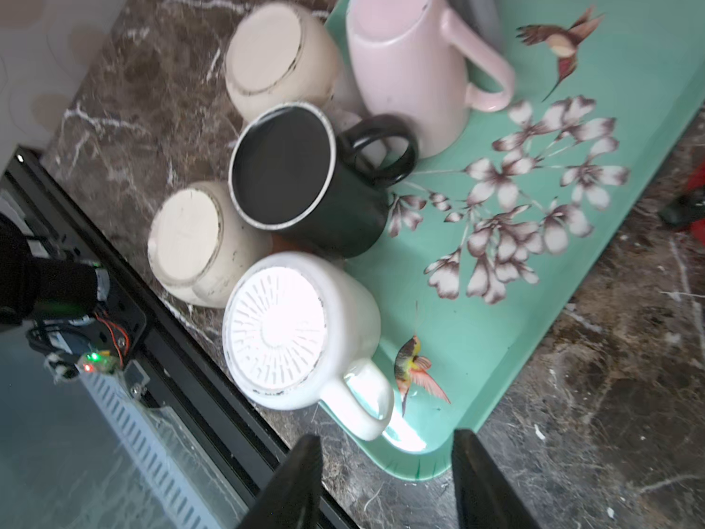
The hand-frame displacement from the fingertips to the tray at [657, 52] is 196 mm to the right, 117 mm up and 209 mm forward.
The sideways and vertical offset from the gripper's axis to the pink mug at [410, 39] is 12 mm to the right and 116 mm up.
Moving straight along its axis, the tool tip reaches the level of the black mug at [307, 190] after 127 mm.
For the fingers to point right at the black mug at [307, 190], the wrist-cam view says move up.
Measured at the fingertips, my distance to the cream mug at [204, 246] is 181 mm.
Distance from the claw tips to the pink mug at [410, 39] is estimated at 188 mm.
